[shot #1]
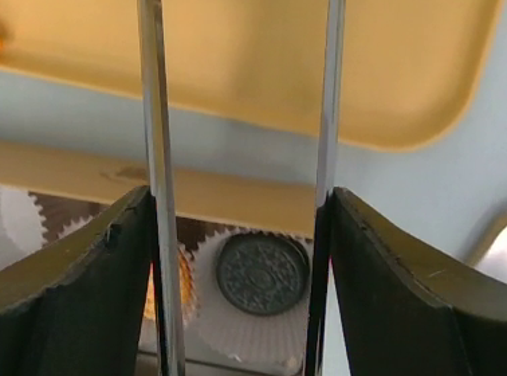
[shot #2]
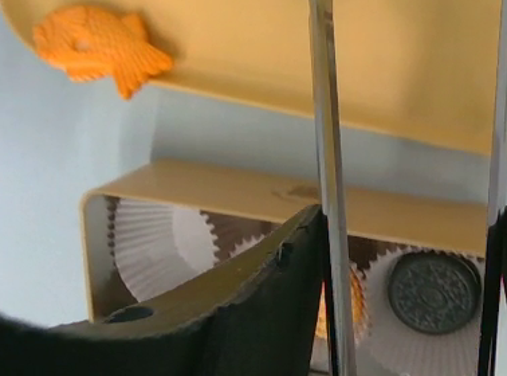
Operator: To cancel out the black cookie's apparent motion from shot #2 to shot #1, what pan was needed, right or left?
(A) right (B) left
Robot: (B)
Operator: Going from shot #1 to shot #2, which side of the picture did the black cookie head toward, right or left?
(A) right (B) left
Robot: (A)
